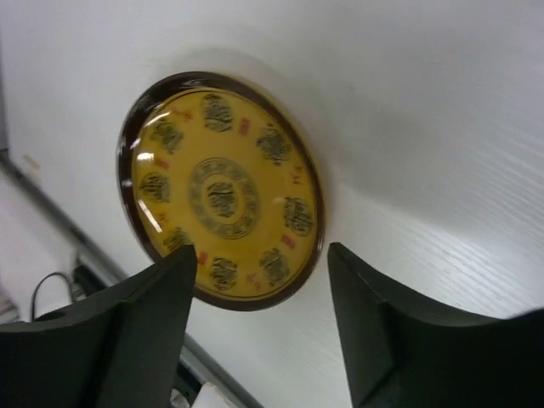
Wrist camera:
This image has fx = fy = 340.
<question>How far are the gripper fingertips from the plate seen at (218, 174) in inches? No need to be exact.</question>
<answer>3 inches</answer>
